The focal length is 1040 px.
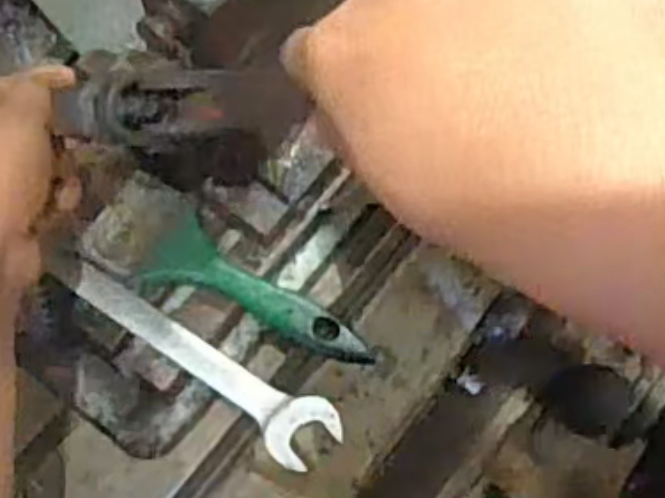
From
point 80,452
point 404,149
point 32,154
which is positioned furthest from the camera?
point 80,452

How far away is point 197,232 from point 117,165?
6.3 cm

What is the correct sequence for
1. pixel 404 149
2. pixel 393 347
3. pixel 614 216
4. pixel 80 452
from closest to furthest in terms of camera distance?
pixel 614 216 → pixel 404 149 → pixel 80 452 → pixel 393 347

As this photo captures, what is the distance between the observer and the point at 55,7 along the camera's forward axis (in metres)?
0.669

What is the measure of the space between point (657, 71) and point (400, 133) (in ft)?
0.187

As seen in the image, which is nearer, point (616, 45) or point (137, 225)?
point (616, 45)

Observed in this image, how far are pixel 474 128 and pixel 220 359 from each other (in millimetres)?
363

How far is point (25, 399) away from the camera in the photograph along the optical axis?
0.574 metres

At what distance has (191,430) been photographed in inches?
22.58

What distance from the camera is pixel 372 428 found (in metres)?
0.662

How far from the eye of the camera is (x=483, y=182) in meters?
0.233

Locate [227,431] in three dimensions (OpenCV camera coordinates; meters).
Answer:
(-0.058, 0.101, 0.565)

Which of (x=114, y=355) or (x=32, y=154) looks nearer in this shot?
(x=32, y=154)

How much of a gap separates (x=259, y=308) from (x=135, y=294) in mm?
73

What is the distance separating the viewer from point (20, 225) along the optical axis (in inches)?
18.26

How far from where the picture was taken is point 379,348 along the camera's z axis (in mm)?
668

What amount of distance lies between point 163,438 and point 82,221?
0.134 meters

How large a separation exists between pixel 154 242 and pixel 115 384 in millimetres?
86

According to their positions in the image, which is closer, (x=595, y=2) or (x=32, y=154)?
(x=595, y=2)

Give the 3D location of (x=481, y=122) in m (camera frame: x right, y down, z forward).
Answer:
(0.033, -0.028, 0.234)

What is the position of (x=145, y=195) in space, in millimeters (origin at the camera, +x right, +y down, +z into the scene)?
(-109, -32, 605)

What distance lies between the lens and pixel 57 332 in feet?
1.941

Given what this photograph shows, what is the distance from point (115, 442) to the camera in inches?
22.25
